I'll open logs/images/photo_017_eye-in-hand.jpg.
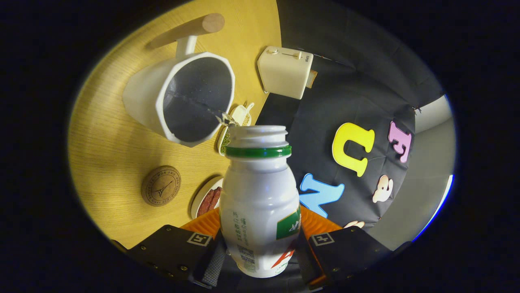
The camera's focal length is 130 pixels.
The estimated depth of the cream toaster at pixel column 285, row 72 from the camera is 0.338m.
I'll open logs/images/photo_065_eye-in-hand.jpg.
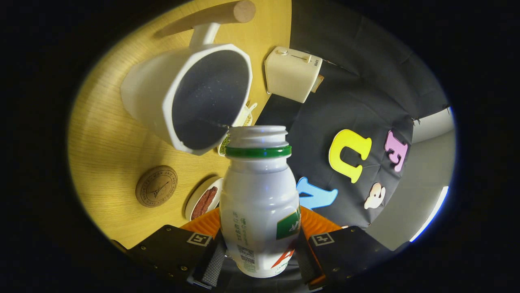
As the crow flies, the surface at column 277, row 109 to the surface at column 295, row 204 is 0.673m.
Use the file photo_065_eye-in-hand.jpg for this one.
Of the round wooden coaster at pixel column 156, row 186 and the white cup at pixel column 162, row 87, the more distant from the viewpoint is the round wooden coaster.
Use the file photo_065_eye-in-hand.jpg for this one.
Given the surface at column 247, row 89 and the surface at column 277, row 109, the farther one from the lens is the surface at column 277, row 109.
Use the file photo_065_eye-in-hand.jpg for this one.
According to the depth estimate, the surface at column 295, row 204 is 0.078m from the camera.
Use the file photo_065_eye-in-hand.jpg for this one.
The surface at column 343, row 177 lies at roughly 0.670m from the camera.
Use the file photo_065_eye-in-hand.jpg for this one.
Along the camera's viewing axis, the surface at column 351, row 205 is 0.666m out.
